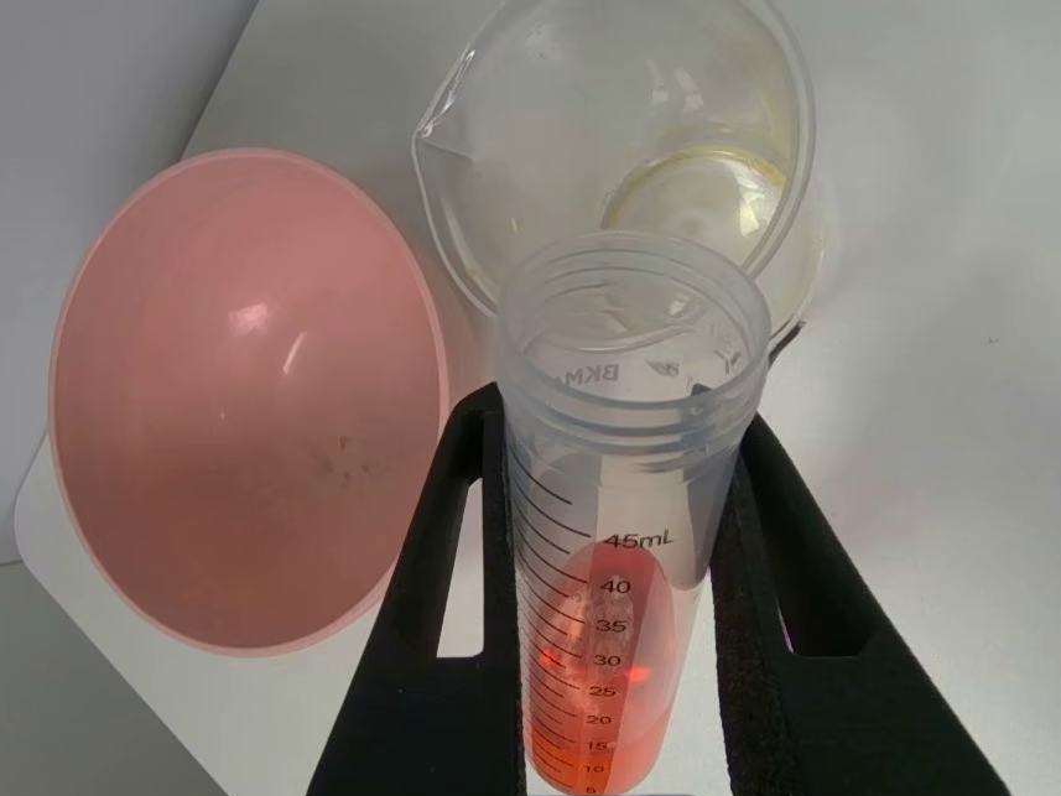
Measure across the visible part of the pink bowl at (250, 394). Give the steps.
True size ≈ 14.9 cm
Opposite edges: (162, 628), (323, 166)
Size in the image = sqrt((323 - 162)^2 + (628 - 166)^2) = 489 px
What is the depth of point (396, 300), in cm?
28.4
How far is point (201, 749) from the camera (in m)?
0.344
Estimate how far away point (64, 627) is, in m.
0.445
